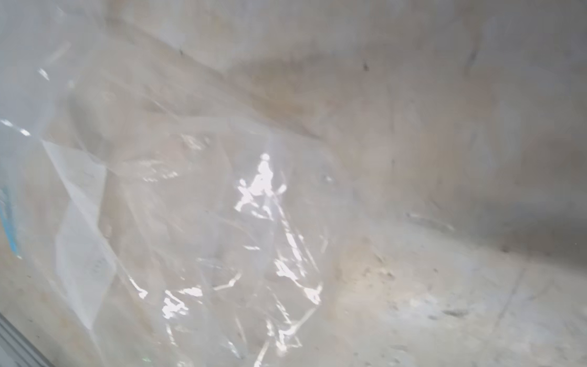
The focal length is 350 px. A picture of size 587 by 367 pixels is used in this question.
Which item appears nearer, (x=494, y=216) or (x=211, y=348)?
(x=494, y=216)

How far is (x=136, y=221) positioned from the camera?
19.9cm

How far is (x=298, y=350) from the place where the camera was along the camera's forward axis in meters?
0.172

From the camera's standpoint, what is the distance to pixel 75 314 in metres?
0.284

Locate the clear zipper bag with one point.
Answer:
(206, 237)

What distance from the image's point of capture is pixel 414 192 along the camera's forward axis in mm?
130

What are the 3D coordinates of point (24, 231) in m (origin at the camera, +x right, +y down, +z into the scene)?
(-0.259, 0.042, 0.290)

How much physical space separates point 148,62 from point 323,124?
0.090 m

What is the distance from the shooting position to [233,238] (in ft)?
0.556

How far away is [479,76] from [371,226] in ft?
0.176

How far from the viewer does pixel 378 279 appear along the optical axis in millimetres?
144

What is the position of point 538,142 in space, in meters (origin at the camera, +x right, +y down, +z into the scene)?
(0.063, -0.009, 0.114)

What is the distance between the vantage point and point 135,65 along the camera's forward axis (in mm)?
167

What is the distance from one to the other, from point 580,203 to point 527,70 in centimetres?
3.6

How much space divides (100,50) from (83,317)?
8.75 inches

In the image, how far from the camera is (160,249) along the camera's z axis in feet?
0.641

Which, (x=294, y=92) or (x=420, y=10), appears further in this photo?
(x=294, y=92)
